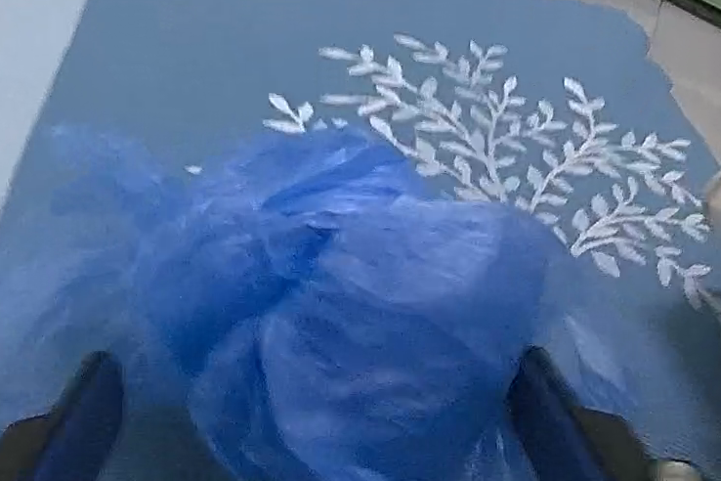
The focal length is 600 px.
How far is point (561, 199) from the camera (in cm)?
21.0
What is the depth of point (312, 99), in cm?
23.9
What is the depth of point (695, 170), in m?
0.231
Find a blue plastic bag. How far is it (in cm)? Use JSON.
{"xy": [340, 326], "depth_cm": 9.0}
